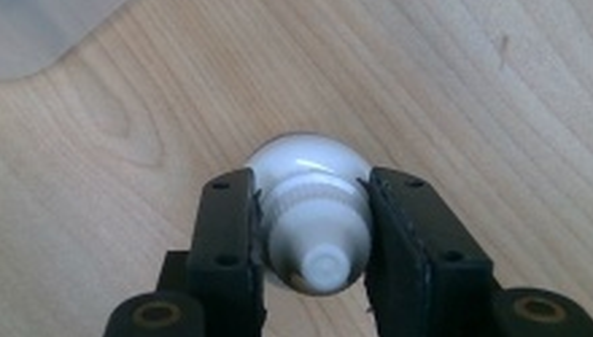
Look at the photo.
[request] Depth reading at the spot at pixel [421, 214]? Roughly is fine.
[reply] Roughly 9 centimetres from the viewpoint.
[request] In three-dimensional space, how far apart are the spot at pixel [510, 195] and the spot at pixel [421, 214]? Roughly is fine.
[reply] roughly 11 centimetres
[request] Next, the distance between the spot at pixel [362, 332] and the spot at pixel [14, 12]. Roughly is fine.
[reply] My estimate is 14 centimetres.
[request] Estimate the true distance between the spot at pixel [122, 25] and the spot at pixel [63, 17]. Roughly is fine.
[reply] Roughly 2 centimetres in a straight line.
[request] Is the spot at pixel [362, 332] out past 11 centimetres from the camera?
[reply] Yes.
[request] How far from the camera would you say the spot at pixel [63, 17] is? Roughly is fine.
[reply] Somewhere near 17 centimetres.
